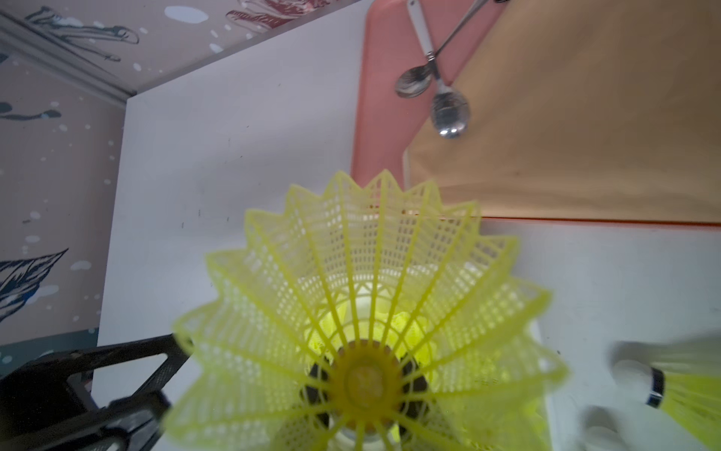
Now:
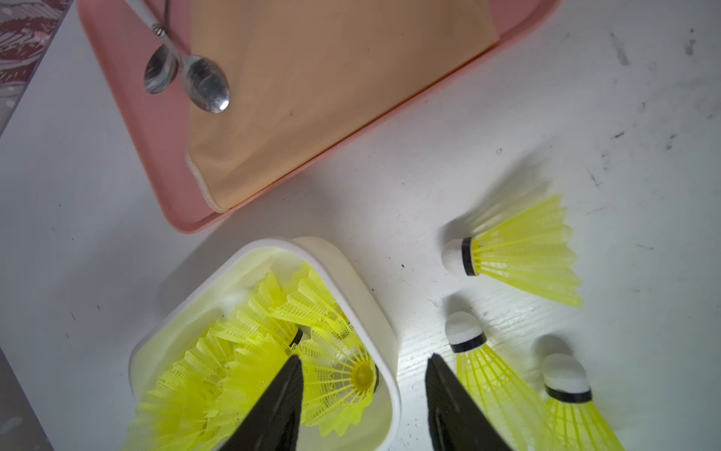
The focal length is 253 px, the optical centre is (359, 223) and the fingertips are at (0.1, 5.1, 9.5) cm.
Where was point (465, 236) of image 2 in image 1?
[650, 365]
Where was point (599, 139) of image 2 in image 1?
out of view
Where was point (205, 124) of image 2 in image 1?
[433, 140]
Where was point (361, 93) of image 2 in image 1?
[593, 193]
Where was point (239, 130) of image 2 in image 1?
[461, 160]
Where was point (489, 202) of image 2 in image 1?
[683, 348]
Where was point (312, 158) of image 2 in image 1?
[515, 218]
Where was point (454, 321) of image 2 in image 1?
[605, 435]
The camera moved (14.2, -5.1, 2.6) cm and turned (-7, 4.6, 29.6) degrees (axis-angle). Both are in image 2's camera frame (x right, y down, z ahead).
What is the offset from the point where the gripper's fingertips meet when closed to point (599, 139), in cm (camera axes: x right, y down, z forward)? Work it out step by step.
Same point in image 1: out of view, so can't triangulate
Estimated depth ~ 16.7 cm
Right of the camera ~ 15.9 cm
Down from the camera ~ -5.2 cm
From the fingertips = (right, down, depth) - fingertips = (15.9, -5.2, 16.7) - (0.1, 5.1, 9.5) = (15.8, -10.3, 7.2) cm
Is that point where the fingertips would close? no
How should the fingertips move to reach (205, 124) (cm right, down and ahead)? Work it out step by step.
Same point in image 1: (433, 140)
Lens distortion: small
With the camera's turn undone = (433, 140) rotated by (7, -4.6, -29.6) degrees = (355, 85)
Parallax in x = 355 - 205 = 150 px
Pixels from centre = 355 - 359 = -4 px
Depth = (focal length * move right - pixels from centre * move ahead) / parallax = (253 * 14.2 - (-4) * 2.6) / 150 = (3592.6 - (-10.4)) / 150 = 3603 / 150 = 24.0 cm
Right of the camera ~ -14.6 cm
Down from the camera ~ -8.8 cm
From the fingertips = (right, down, depth) - fingertips = (-14.6, -8.8, 24.0) - (0.1, 5.1, 9.5) = (-14.7, -13.9, 14.5) cm
Is that point where the fingertips would close? no
